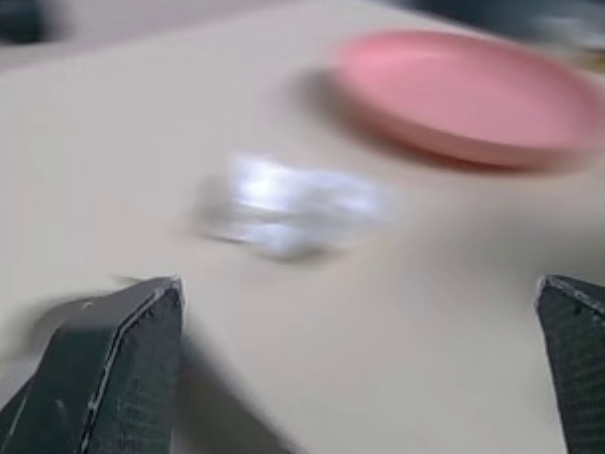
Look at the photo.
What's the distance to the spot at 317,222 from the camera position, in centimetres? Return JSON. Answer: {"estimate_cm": 37.5}
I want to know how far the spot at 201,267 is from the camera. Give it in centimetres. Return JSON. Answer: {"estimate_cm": 35.0}
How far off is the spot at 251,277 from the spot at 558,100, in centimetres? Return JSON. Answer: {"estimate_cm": 32.3}
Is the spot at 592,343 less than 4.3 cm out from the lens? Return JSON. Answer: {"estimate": false}
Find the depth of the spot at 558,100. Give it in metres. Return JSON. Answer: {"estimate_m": 0.569}
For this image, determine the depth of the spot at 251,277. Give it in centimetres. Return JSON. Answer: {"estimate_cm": 34.8}
